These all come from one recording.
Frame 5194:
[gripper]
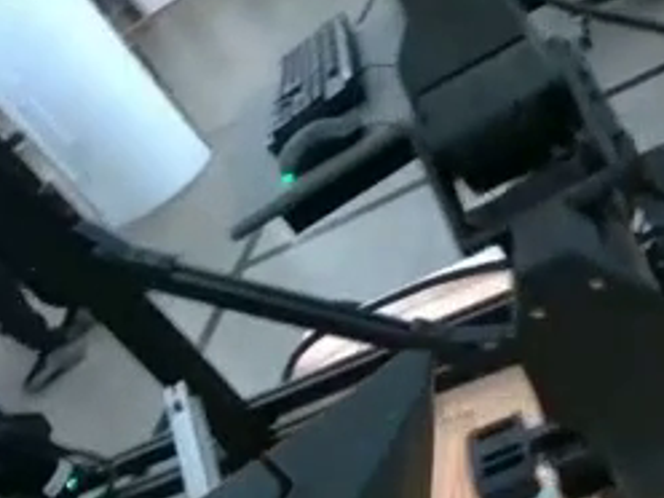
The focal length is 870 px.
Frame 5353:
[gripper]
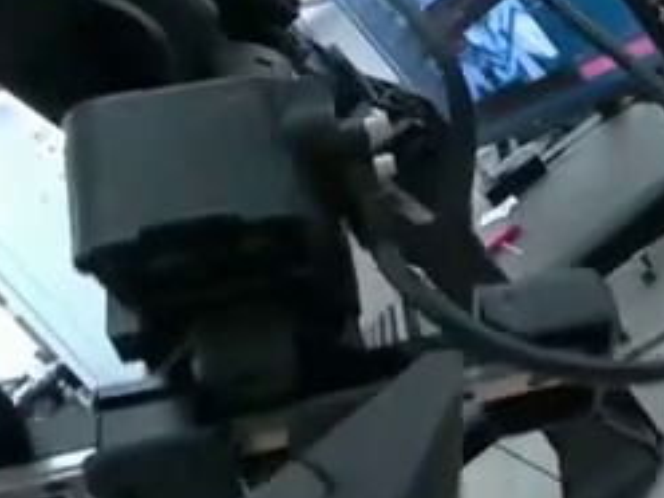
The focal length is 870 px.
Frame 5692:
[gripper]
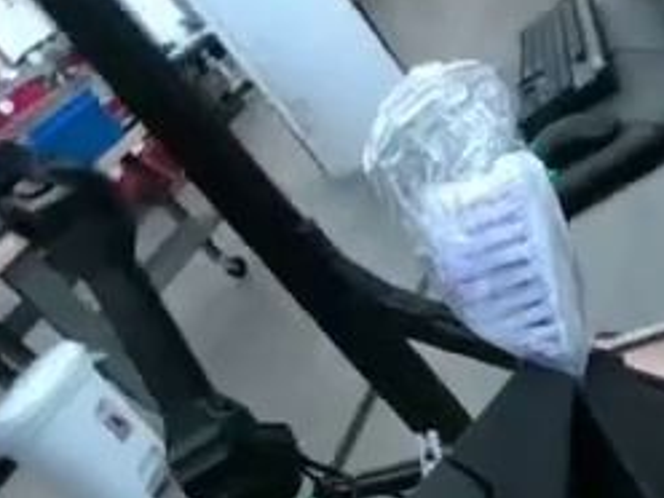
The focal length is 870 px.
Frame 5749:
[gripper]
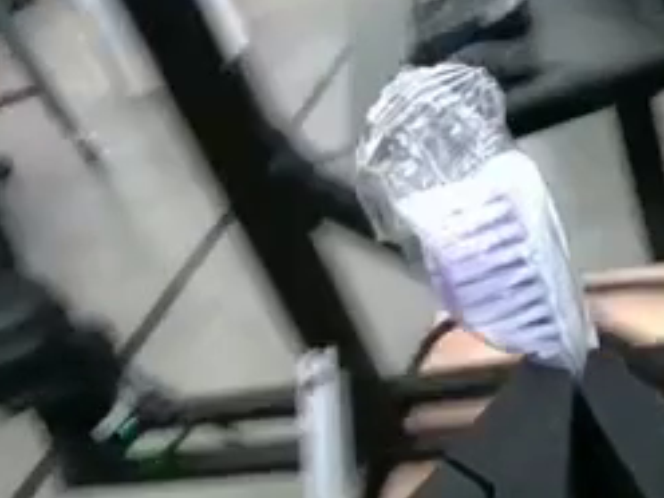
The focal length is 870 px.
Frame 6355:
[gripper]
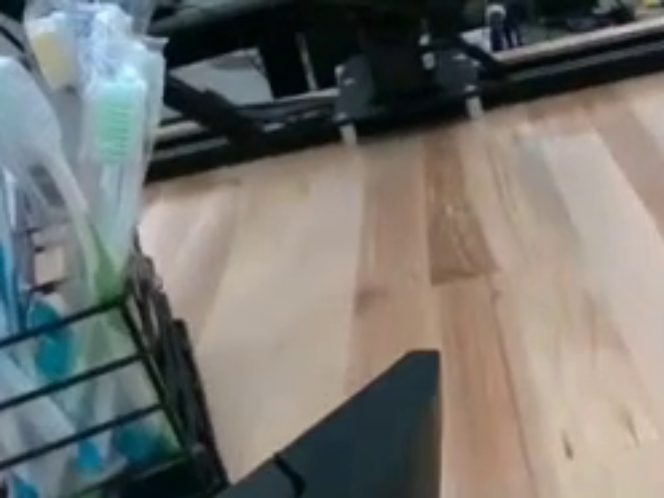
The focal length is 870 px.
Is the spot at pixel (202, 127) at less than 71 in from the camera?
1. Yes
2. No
1. Yes
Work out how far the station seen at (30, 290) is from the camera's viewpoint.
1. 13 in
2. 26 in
1. 13 in
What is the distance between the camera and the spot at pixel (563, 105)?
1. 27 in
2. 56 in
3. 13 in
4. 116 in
1. 27 in
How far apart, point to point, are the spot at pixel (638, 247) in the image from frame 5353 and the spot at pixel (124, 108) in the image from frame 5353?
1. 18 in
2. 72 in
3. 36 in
3. 36 in
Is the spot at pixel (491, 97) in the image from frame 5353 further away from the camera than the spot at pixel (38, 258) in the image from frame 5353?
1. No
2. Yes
1. No
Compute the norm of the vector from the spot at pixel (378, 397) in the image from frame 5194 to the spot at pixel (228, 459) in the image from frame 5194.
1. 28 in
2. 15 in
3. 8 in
1. 28 in
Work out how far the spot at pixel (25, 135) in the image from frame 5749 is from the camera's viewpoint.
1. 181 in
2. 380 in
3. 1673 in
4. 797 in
1. 181 in
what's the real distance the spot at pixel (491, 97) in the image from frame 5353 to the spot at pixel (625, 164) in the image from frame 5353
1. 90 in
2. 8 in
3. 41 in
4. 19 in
2. 8 in
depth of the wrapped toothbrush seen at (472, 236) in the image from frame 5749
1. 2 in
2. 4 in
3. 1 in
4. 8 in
2. 4 in
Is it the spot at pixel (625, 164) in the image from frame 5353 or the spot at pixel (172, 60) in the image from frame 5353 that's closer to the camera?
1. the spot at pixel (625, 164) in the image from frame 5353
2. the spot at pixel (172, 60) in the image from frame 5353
2. the spot at pixel (172, 60) in the image from frame 5353
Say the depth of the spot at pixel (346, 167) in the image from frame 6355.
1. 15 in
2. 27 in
2. 27 in
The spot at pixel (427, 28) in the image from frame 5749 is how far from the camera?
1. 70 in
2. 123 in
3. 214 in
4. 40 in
4. 40 in
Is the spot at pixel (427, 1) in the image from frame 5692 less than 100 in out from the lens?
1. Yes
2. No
2. No
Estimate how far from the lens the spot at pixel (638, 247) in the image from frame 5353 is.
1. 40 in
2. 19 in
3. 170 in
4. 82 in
1. 40 in
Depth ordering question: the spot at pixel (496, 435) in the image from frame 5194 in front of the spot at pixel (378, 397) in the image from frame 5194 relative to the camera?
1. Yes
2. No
2. No
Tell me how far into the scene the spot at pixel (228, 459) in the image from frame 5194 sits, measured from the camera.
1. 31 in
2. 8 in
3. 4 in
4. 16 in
1. 31 in
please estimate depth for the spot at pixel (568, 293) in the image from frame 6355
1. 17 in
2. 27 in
1. 17 in
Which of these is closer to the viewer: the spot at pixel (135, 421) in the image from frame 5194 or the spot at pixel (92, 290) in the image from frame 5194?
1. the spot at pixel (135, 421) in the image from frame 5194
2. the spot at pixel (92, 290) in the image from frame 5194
2. the spot at pixel (92, 290) in the image from frame 5194
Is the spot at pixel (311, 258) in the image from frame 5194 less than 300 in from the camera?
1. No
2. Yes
2. Yes
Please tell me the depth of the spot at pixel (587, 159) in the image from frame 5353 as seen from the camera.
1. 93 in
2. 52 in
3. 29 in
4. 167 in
2. 52 in
